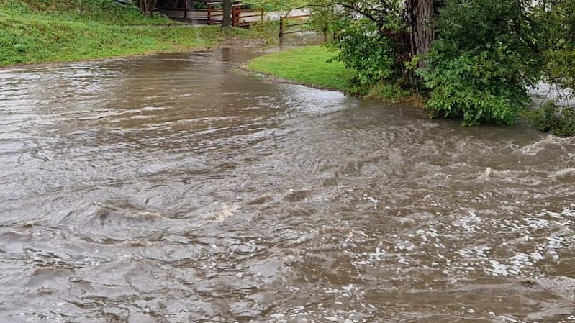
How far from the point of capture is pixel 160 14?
106ft

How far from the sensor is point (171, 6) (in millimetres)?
34968

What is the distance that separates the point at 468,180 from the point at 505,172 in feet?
2.51

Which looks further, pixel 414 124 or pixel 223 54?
pixel 223 54

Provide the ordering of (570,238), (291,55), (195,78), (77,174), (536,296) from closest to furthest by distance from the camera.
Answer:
(536,296) < (570,238) < (77,174) < (195,78) < (291,55)

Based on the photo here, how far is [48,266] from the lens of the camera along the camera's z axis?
24.1ft

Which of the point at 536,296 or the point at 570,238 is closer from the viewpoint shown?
the point at 536,296

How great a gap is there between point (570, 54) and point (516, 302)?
698 cm

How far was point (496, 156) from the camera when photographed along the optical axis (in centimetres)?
1125

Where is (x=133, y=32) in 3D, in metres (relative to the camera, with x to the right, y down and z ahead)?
(-5.76, -4.89, 27.18)

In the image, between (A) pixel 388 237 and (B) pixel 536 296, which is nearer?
(B) pixel 536 296

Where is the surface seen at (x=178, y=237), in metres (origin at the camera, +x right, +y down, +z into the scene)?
(-1.19, 0.83, 8.12)

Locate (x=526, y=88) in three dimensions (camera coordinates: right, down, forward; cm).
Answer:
(544, -167, 1591)

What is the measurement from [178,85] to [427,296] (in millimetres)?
12660

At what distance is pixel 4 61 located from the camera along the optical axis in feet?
71.0

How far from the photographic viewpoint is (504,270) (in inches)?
278

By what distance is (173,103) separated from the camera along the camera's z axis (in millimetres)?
15741

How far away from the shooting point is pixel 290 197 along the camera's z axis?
9375 mm

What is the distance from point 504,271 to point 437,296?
901mm

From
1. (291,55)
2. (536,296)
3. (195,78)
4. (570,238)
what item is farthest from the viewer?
(291,55)

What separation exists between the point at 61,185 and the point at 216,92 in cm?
753

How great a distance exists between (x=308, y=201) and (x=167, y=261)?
7.68 feet

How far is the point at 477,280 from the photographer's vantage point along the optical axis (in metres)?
6.83
